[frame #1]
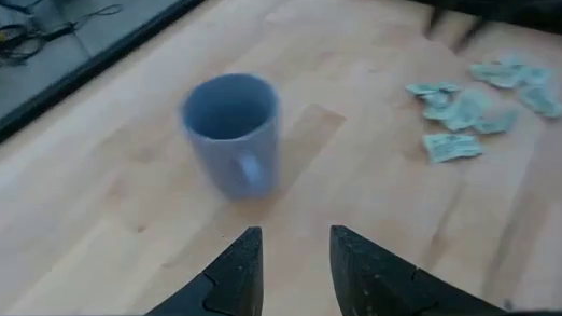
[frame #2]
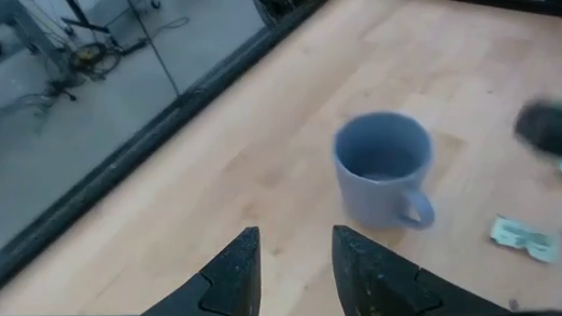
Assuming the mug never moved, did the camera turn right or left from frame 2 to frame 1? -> right
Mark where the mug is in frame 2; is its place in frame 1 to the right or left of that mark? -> left
